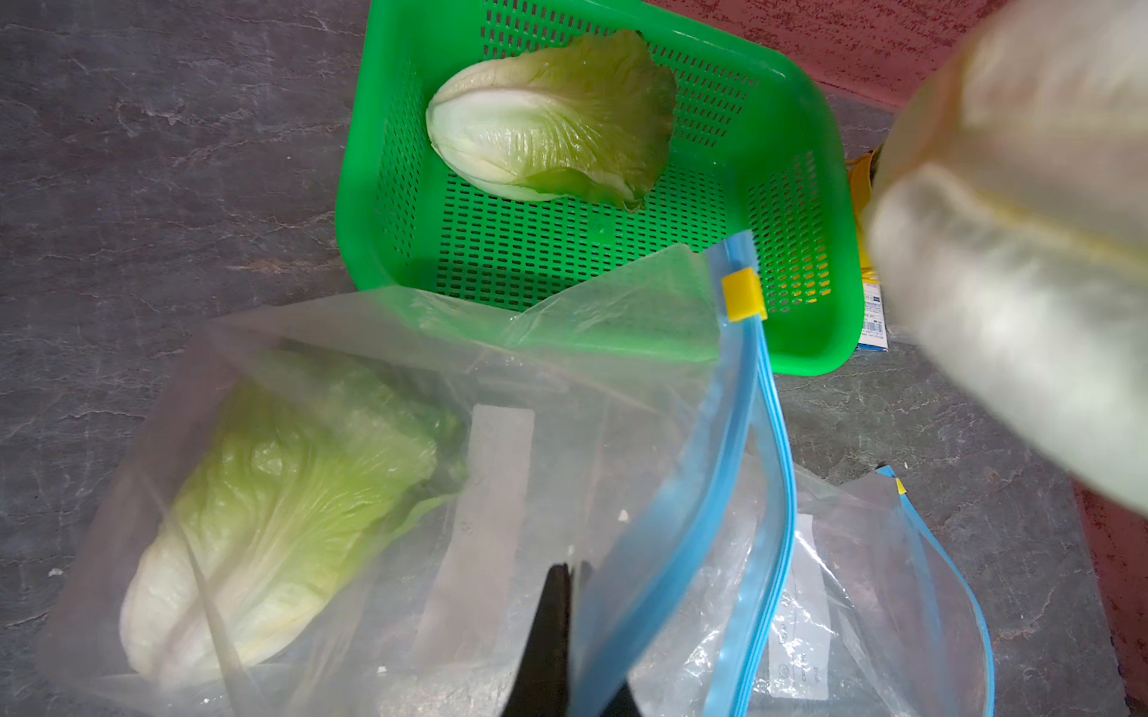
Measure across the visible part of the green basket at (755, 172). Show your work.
Real size ~ 37.3 cm
Edges: (353, 115), (852, 215)
Size in the image = sqrt((852 - 353)**2 + (215 - 115)**2) = 509 px
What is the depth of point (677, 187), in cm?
40.7
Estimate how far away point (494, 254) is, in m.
0.336
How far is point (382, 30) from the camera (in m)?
0.250
